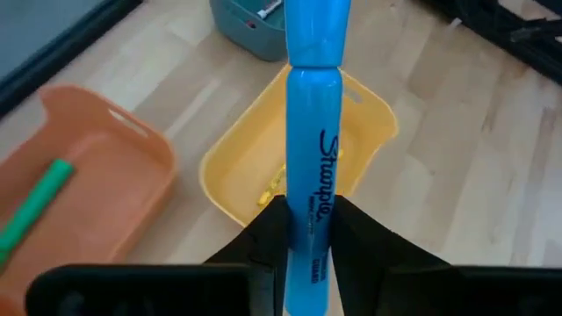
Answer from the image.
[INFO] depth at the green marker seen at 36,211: 28.3 centimetres
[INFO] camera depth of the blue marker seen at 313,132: 8.1 centimetres
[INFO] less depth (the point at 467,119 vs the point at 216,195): The point at 216,195
